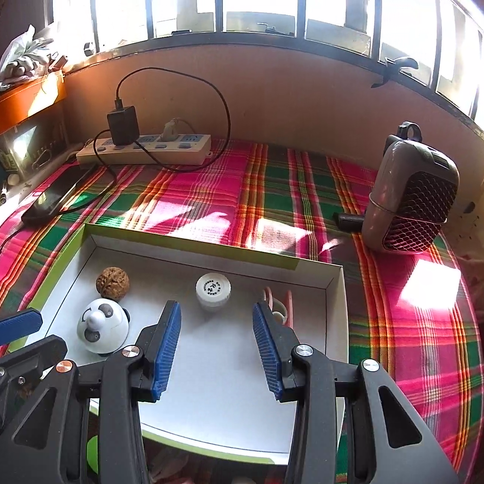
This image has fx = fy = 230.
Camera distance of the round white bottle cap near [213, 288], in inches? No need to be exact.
The camera is 7 inches from the round white bottle cap near [213, 288].
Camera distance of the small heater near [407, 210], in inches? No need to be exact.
The camera is 6 inches from the small heater near [407, 210].
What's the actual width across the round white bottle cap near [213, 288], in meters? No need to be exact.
That'd be about 0.03 meters.
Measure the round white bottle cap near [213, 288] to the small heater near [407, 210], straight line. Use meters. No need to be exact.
My estimate is 0.20 meters.
